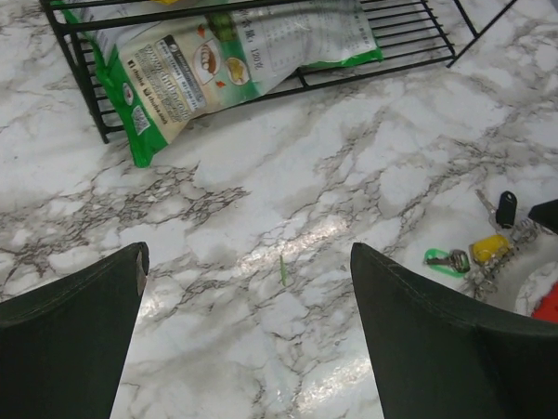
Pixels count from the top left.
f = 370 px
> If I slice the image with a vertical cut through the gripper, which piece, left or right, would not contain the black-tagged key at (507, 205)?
left
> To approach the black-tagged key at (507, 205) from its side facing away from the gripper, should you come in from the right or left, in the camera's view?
right
